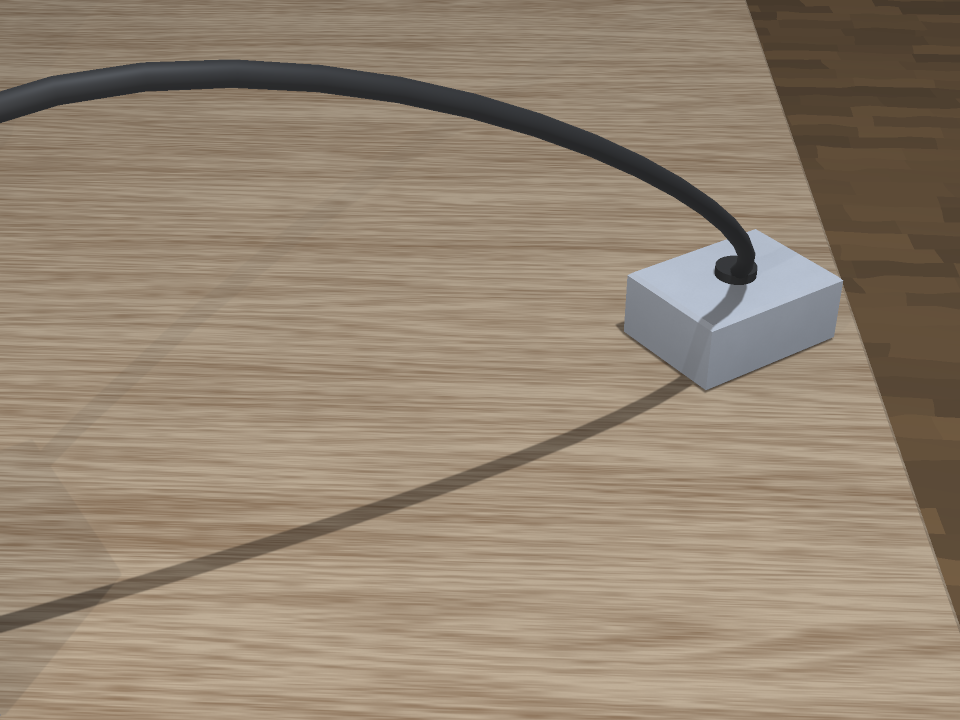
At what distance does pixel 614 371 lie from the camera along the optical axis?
27.96 inches

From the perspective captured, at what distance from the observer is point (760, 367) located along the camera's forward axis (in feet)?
2.33

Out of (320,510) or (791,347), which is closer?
(320,510)

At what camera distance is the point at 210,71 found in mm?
417

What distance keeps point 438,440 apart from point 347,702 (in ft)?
0.54

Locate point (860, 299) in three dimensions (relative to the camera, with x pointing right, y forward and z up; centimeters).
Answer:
(58.8, 219.1, 9.3)

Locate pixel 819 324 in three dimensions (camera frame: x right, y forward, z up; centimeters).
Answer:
(17.3, 72.1, 1.8)

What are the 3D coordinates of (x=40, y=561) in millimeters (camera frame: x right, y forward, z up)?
(-183, 592, -84)

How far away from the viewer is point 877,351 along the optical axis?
6.787 ft

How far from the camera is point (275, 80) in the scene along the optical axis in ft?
1.40

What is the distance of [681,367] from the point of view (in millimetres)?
704

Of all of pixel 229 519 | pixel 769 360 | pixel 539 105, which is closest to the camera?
pixel 229 519

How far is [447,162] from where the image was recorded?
0.91m

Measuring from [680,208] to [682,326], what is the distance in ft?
0.59

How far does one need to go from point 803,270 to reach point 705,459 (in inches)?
5.09

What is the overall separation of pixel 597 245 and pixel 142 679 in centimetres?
39.0

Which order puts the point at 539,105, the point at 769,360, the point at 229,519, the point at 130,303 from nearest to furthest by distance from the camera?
the point at 229,519, the point at 769,360, the point at 130,303, the point at 539,105

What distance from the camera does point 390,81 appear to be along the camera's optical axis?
1.480ft

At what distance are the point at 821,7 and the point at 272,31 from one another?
2.44 m

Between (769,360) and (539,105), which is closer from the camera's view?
(769,360)

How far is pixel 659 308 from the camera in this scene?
70.4cm

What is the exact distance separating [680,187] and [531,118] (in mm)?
99
